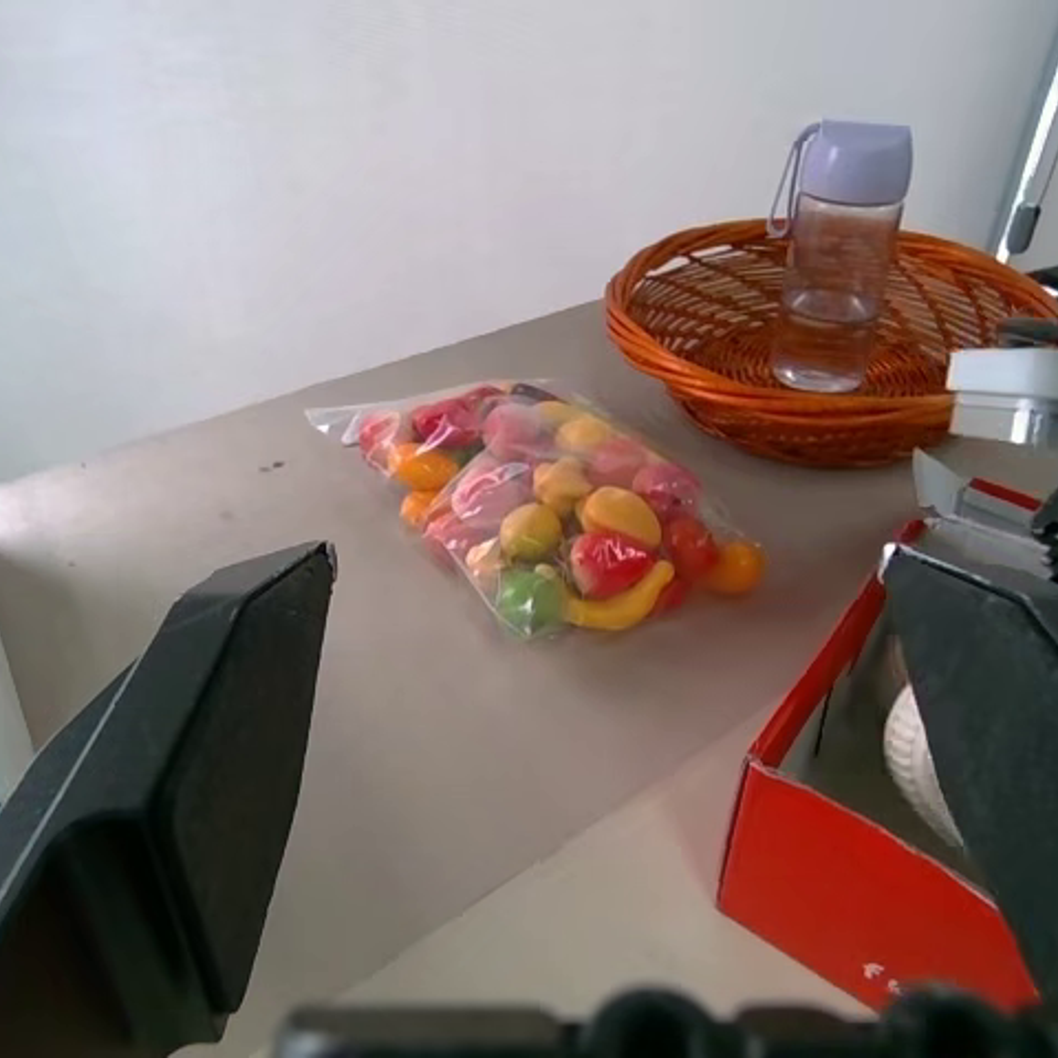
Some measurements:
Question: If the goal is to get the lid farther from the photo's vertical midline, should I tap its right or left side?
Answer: Left

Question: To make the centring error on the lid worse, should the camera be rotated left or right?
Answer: Left

